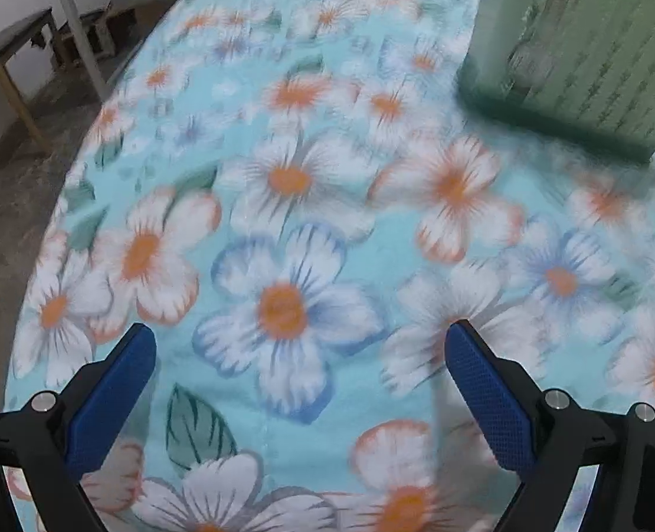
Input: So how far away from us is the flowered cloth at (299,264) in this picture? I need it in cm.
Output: Around 13.8 cm
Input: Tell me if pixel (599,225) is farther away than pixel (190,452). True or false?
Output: True
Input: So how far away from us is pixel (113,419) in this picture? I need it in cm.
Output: Around 7.6 cm
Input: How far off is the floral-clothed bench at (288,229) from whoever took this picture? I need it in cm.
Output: Around 14.3 cm
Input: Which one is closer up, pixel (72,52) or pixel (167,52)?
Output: Pixel (167,52)
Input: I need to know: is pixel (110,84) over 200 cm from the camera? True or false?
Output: False
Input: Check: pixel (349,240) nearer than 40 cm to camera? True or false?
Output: True
